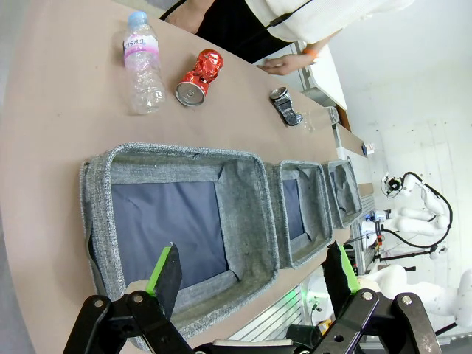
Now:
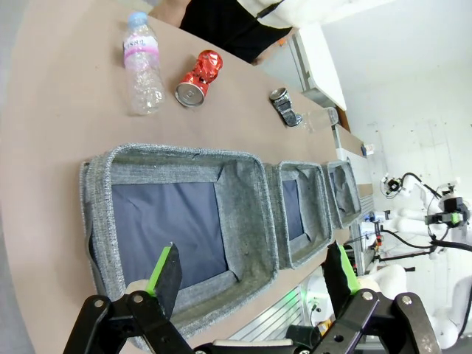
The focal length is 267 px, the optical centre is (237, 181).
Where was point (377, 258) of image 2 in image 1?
[378, 257]
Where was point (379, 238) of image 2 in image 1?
[380, 238]
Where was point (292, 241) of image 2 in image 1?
[292, 241]
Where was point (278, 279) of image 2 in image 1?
[278, 279]
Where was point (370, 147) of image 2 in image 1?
[371, 146]
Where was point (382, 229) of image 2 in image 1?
[382, 229]
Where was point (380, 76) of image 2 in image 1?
[380, 75]
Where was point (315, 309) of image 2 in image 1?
[315, 308]
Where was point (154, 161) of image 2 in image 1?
[154, 160]
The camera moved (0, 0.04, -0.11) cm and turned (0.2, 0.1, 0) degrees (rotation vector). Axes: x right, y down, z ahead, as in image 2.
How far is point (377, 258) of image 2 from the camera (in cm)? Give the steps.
Same point in image 1: (378, 257)
Lens distortion: too large to triangulate
Estimated depth ≈ 234.9 cm
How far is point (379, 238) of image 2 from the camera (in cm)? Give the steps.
Same point in image 1: (380, 238)
Lens distortion: too large to triangulate
Estimated depth ≈ 217.6 cm
